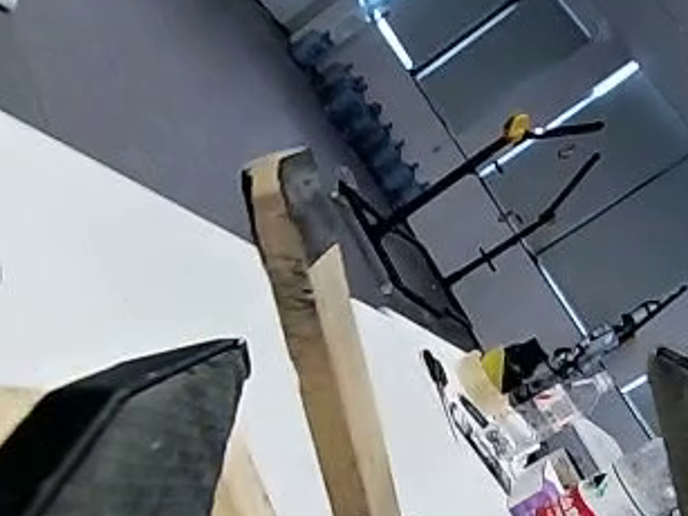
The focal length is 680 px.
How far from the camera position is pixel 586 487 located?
868 millimetres

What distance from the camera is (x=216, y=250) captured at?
0.614 meters

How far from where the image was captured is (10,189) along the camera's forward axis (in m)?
0.432

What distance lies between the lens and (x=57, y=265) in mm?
422

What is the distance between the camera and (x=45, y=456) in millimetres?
65

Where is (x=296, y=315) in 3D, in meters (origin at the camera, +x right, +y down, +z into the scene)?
(-0.010, 0.012, 0.144)

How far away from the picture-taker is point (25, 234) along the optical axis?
1.369ft

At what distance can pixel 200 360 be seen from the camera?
3.52 inches

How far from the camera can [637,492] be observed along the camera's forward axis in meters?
0.834

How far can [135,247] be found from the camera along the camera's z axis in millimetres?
507

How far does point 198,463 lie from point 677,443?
62 mm

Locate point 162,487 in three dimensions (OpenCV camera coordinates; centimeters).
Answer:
(-2.0, 2.5, 7.7)

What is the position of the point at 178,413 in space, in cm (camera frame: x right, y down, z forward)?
(-1.9, 1.8, 8.2)
